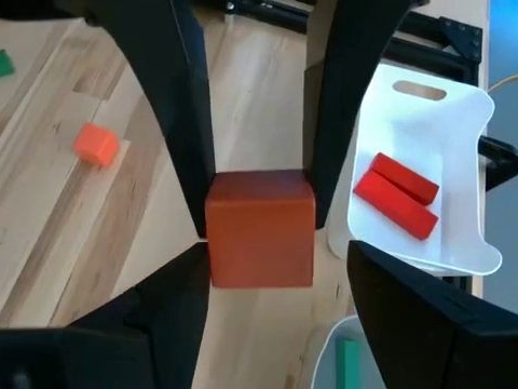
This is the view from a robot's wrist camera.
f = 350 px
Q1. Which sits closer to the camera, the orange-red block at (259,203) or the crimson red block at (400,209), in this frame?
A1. orange-red block

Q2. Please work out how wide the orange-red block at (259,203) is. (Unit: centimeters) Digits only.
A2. 3.2

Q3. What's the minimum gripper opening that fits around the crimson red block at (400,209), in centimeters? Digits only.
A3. 3.3

